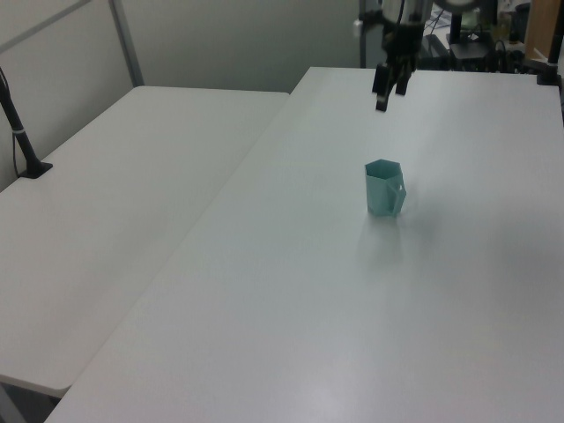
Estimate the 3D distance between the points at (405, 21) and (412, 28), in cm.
3.4
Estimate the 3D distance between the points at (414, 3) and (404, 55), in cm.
11.6
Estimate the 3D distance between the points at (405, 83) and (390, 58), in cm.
11.1
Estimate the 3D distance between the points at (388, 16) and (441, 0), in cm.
14.1
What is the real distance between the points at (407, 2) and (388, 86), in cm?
15.8
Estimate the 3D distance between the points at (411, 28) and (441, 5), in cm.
13.5
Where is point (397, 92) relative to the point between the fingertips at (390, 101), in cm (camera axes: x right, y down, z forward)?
2.1, -2.5, 3.0
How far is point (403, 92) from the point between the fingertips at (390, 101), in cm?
4.5
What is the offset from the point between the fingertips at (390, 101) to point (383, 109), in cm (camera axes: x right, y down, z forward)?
-2.2, 2.4, -3.8
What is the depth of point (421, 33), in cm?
100.0
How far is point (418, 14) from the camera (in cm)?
95.9
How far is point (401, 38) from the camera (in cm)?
99.1
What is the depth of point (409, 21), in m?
0.965
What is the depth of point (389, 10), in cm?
97.4
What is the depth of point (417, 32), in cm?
98.8
